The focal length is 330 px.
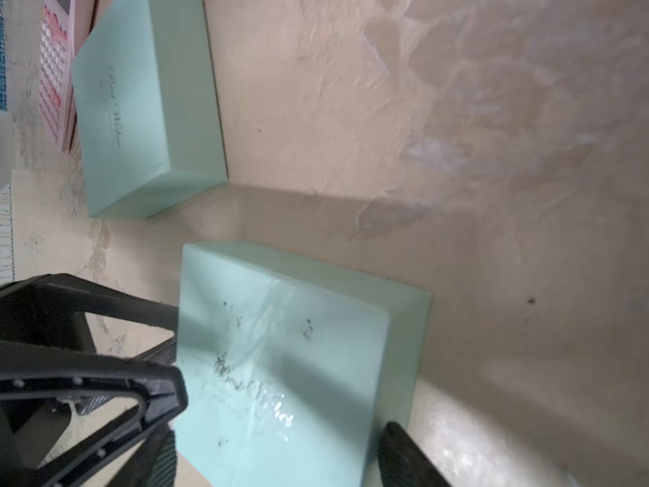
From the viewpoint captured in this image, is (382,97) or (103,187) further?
(103,187)

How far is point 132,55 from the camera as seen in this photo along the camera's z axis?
150 millimetres

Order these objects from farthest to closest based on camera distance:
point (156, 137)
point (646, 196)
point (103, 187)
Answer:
point (103, 187), point (156, 137), point (646, 196)

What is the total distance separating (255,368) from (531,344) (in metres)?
0.090

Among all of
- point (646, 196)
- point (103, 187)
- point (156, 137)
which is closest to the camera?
point (646, 196)

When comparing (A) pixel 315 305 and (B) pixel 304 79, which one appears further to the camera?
(B) pixel 304 79

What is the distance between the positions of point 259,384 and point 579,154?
119 mm

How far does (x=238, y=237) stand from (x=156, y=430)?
99 mm

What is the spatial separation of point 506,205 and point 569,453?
66mm

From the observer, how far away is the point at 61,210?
306mm

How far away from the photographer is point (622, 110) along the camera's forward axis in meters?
0.094

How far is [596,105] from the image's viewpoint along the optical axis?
0.317 feet

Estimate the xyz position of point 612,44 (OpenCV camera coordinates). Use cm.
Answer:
(6.9, -4.5, 9.5)

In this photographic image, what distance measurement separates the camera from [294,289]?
0.115 m

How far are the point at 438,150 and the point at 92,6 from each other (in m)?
0.287

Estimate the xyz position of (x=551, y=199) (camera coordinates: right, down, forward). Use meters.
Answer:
(0.061, -0.011, 0.101)

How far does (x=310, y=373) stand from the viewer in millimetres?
112

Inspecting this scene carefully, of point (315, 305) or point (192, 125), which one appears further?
point (192, 125)

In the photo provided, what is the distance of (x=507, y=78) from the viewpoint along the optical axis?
4.16 inches

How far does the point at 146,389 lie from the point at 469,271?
0.113 metres

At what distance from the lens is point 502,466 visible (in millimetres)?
108

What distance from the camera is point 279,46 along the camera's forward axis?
0.486 feet

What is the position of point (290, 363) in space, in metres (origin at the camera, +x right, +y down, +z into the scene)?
(-0.013, 0.040, 0.116)
